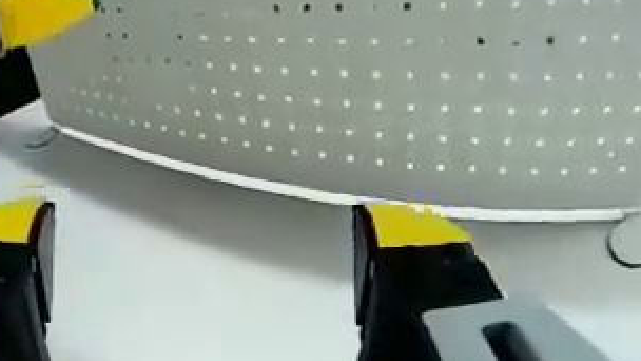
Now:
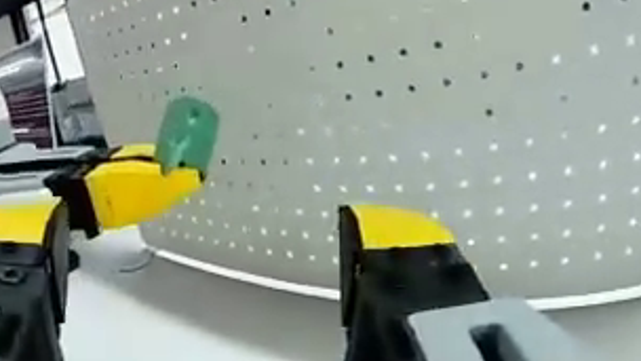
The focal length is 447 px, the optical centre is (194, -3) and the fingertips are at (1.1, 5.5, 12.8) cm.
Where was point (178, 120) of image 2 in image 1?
out of view
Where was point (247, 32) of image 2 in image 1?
out of view
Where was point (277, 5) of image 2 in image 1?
out of view
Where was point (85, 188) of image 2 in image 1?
out of view
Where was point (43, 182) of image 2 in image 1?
out of view
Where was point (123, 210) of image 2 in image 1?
[24, 25]
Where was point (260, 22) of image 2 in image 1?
out of view
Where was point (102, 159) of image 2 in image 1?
out of view
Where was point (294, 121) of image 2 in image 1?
out of view
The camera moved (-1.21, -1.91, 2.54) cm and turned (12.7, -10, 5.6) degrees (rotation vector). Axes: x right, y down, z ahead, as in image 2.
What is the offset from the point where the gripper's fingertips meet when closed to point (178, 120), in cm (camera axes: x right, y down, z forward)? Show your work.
Match in image 1: out of view, so can't triangulate
Depth by eye ~ 19.2 cm
Right of the camera = (x - centre x) * depth / focal length = (178 - 194) * 19.2 / 447 = -0.7 cm
Down from the camera = (y - centre y) * depth / focal length = (120 - (-3)) * 19.2 / 447 = 5.3 cm
From the fingertips = (right, down, depth) - fingertips = (-0.7, 5.3, 19.2) - (1.1, 5.5, 12.8) = (-1.8, -0.2, 6.4) cm
Would the fingertips close on that exact spot? no
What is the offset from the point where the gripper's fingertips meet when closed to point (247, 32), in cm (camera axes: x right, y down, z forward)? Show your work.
Match in image 1: out of view, so can't triangulate
Depth by eye ~ 37.0 cm
Right of the camera = (x - centre x) * depth / focal length = (247 - 194) * 37.0 / 447 = 4.4 cm
Down from the camera = (y - centre y) * depth / focal length = (32 - (-3)) * 37.0 / 447 = 2.9 cm
From the fingertips = (right, down, depth) - fingertips = (4.4, 2.9, 37.0) - (1.1, 5.5, 12.8) = (3.3, -2.6, 24.2) cm
Would the fingertips close on that exact spot? no
